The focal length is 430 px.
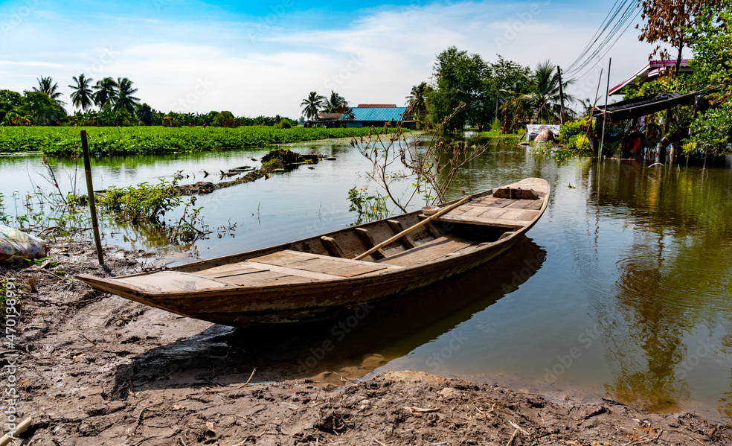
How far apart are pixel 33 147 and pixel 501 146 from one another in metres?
29.8

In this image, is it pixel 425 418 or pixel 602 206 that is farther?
pixel 602 206

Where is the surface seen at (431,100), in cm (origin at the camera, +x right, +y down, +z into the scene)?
(764, -1415, 5012)

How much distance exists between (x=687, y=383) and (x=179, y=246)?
7.07 m

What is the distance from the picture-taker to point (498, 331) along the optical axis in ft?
15.1

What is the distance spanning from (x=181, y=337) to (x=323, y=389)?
1.60 metres

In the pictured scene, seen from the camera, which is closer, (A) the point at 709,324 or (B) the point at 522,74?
(A) the point at 709,324

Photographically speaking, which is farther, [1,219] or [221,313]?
[1,219]

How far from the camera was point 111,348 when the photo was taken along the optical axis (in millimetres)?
3661

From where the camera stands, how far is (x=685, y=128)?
16.0 m

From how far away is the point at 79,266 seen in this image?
5574 mm

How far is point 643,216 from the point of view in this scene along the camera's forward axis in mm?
9453

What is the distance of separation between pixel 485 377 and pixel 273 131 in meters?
41.5

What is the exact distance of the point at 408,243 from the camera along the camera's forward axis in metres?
6.41

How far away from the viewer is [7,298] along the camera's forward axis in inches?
151

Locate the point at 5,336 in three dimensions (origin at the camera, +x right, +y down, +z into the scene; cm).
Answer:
(-296, 93, 355)

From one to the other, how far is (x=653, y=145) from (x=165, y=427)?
20520 millimetres

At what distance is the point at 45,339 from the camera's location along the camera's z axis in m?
3.71

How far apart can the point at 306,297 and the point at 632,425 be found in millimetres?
2516

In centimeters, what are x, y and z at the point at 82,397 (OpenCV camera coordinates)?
(-188, 116, 287)

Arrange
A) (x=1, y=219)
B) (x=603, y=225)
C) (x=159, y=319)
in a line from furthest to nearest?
(x=603, y=225)
(x=1, y=219)
(x=159, y=319)

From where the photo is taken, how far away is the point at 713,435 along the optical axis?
2.70m

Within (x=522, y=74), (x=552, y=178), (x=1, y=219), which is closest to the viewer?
(x=1, y=219)
